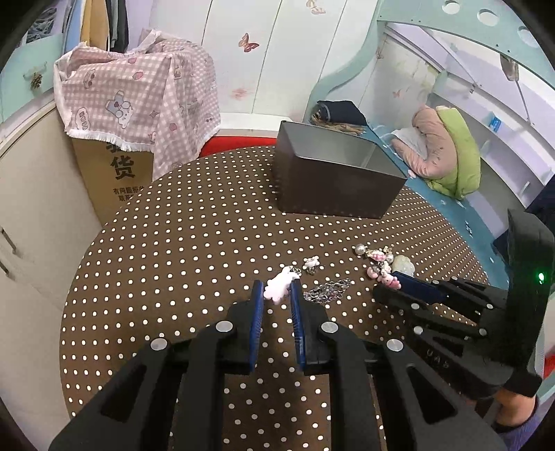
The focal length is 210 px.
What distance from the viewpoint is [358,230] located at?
0.768ft

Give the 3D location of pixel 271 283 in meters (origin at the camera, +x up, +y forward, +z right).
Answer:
(-0.032, 0.130, -0.004)

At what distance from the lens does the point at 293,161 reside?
18.4cm

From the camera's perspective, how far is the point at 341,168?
0.625ft

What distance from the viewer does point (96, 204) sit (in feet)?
2.26

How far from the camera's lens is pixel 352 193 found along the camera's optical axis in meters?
0.22

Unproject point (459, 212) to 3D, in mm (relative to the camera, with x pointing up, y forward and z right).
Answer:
(129, 1024, 1183)

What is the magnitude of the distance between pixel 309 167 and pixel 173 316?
0.17m

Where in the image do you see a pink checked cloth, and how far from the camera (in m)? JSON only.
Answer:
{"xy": [139, 94], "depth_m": 0.422}

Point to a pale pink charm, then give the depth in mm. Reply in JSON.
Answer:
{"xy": [278, 287], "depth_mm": 127}

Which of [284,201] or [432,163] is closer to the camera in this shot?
[284,201]

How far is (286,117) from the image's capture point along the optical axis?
1366 millimetres

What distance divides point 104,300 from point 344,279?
0.21 meters

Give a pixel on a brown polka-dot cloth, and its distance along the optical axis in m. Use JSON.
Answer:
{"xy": [173, 264], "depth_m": 0.160}

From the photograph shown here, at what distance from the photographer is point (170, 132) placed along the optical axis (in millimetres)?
528

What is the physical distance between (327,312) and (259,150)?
245mm

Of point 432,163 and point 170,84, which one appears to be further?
point 432,163

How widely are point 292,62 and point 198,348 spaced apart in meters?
1.50

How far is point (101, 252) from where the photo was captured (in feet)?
0.48

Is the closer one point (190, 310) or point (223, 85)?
point (190, 310)
